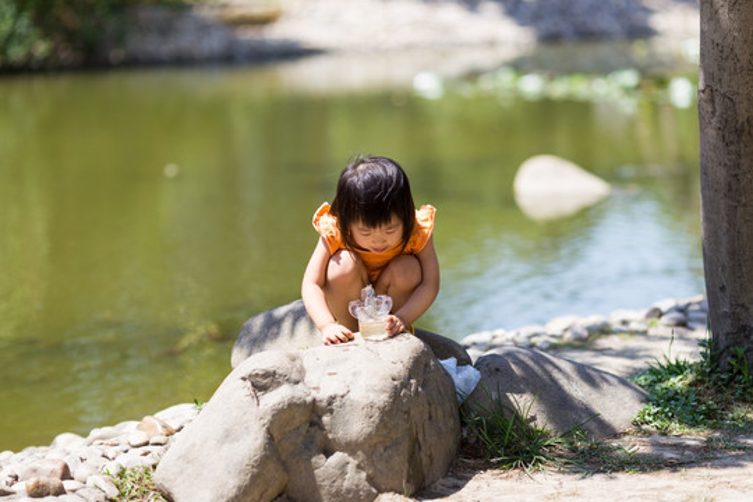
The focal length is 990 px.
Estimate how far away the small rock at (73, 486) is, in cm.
401.2
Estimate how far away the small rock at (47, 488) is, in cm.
392.8
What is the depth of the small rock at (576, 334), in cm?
629.9
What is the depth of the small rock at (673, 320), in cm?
644.9
